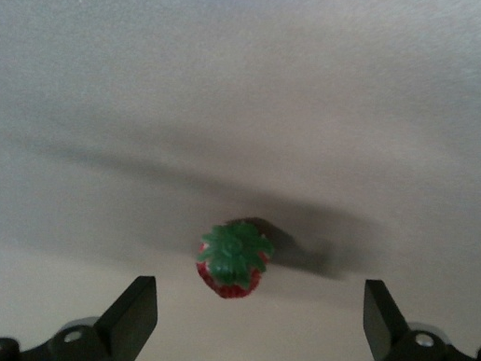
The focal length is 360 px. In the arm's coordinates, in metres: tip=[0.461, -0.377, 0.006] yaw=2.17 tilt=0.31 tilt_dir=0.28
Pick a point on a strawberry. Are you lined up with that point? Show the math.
Strawberry: at (236, 253)
Spot straight below the gripper: (264, 283)
Gap right in the image ≈ -0.009 m
Gap up in the image ≈ 0.026 m
Image right, in the arm's axes = (cos(yaw), sin(yaw)) = (cos(2.17), sin(2.17)) = (-0.564, 0.826)
Image up, in the arm's axes = (-sin(yaw), cos(yaw)) = (-0.826, -0.564)
Move = gap right × image right + gap up × image up = -0.009 × (-0.564, 0.826) + 0.026 × (-0.826, -0.564) = (-0.016, -0.022) m
Target = tip + move = (0.461, -0.377) + (-0.016, -0.022) = (0.445, -0.399) m
Length of the move = √((-0.016)² + (-0.022)²) = 0.027 m
Lined up (within 0.02 m)? 0.027 ≥ 0.02, so no
